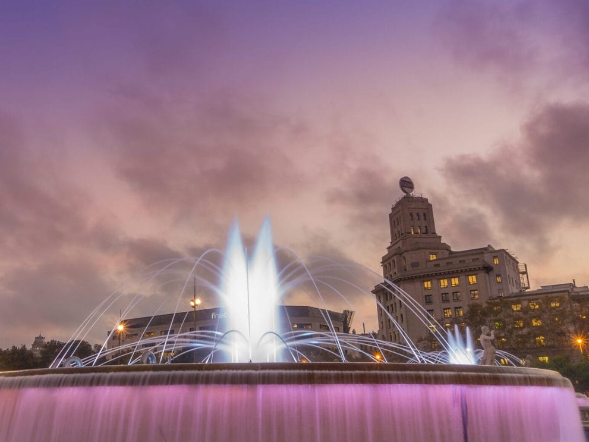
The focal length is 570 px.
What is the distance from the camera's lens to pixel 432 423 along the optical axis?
14.1 metres

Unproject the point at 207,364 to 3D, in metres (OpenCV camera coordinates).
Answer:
(-2.15, 3.53, 13.53)

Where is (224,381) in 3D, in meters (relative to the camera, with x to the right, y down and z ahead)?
(-1.70, 3.90, 13.43)

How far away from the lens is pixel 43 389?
15.0 meters

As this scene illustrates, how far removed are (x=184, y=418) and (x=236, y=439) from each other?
137 centimetres

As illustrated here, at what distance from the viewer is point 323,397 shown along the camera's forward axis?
13.5 metres

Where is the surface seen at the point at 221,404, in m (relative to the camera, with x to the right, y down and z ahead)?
(-1.77, 4.40, 13.29)

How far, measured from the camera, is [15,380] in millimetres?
15760

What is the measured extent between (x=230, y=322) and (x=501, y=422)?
69.1 feet

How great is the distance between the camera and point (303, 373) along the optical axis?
13560 mm

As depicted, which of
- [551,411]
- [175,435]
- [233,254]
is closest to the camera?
[175,435]

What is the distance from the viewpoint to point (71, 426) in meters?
14.2

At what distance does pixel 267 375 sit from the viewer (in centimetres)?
1350

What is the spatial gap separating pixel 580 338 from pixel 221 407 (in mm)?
79314

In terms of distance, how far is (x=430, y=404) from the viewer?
14.2 meters

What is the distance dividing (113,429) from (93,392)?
3.95 ft

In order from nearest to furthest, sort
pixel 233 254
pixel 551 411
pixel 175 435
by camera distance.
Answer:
pixel 175 435, pixel 551 411, pixel 233 254

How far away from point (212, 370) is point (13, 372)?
723 cm

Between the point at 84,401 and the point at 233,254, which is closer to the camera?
the point at 84,401

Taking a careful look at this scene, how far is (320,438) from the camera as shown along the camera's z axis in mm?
13160

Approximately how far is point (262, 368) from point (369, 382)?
2.61 m

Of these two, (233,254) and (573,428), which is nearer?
(573,428)

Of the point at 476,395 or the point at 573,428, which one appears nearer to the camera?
the point at 476,395
